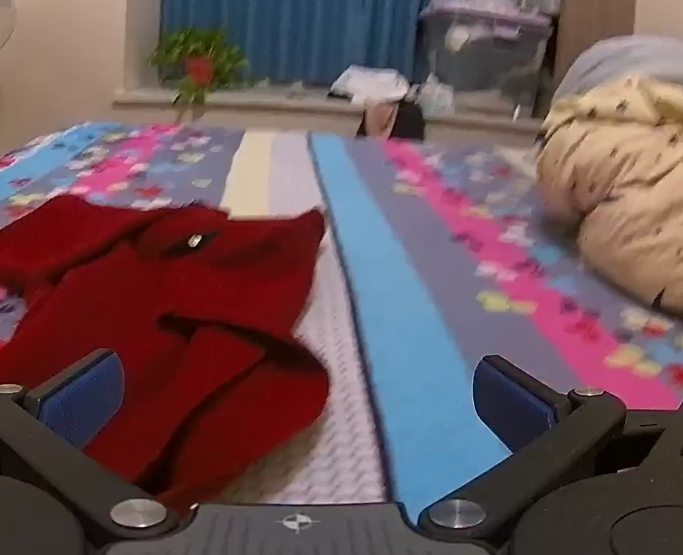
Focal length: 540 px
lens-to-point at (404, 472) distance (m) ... 0.4
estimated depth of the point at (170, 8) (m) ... 2.5
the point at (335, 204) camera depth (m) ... 1.0
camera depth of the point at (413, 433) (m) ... 0.4
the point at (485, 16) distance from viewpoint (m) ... 2.1
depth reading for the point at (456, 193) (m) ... 1.2
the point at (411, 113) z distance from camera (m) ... 2.2
